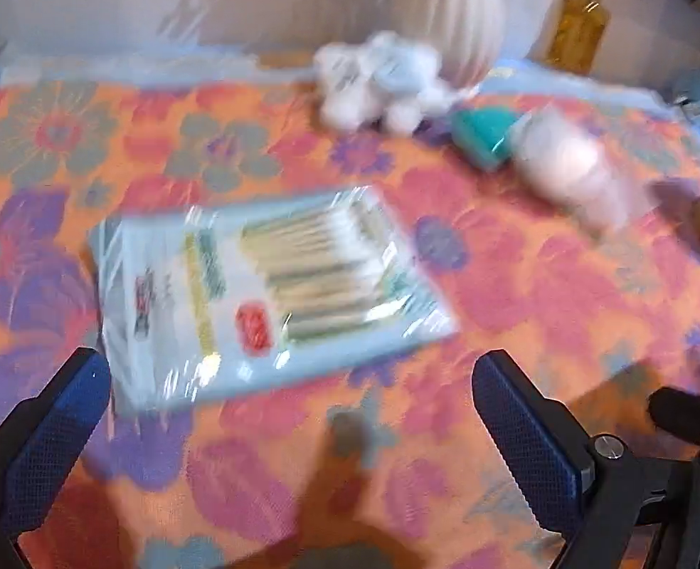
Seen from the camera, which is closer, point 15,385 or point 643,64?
point 15,385

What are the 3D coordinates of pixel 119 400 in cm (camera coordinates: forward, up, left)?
(14.1, -4.5, 8.2)

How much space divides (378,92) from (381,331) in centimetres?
15.8

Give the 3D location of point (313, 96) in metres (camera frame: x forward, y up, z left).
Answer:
(0.285, 0.130, 0.024)

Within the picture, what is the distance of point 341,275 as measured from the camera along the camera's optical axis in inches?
7.11

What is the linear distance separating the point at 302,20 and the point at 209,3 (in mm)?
88

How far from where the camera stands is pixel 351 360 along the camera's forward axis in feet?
0.537

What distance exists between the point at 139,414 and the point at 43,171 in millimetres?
163

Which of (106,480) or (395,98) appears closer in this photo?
(106,480)

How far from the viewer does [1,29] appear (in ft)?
0.833

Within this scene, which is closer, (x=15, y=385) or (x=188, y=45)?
(x=15, y=385)

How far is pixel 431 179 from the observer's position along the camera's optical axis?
0.806ft

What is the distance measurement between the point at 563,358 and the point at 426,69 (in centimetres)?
19.6

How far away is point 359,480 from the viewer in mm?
142

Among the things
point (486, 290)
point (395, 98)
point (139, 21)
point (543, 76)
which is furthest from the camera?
point (543, 76)

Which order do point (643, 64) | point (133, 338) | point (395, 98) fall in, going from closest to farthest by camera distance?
point (133, 338) → point (395, 98) → point (643, 64)

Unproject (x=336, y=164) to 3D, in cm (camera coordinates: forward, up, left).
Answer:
(24.2, 6.8, 0.7)

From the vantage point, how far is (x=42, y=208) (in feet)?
0.613

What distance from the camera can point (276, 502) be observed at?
0.132 meters

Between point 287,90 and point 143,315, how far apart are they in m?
0.202

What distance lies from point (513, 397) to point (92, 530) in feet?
0.438

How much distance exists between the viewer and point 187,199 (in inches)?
8.12

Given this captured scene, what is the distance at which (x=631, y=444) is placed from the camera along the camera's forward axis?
160mm
